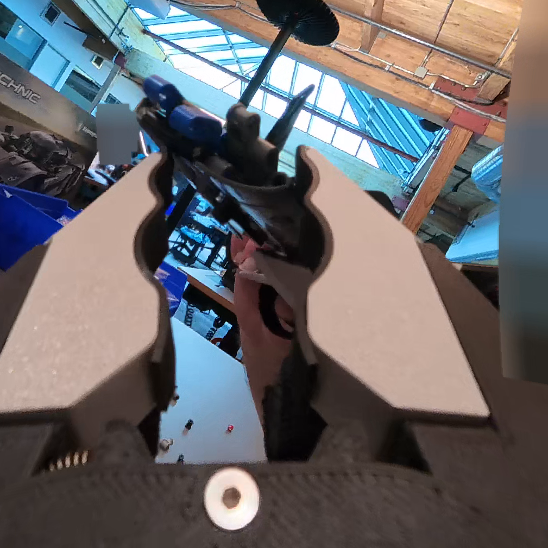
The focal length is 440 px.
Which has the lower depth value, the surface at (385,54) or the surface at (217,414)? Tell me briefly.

The surface at (217,414), I think.

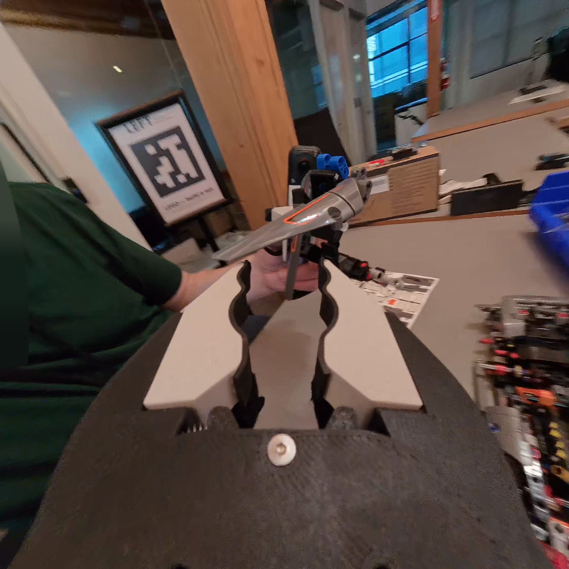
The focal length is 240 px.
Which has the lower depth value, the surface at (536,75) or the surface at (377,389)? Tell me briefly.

The surface at (377,389), I think.

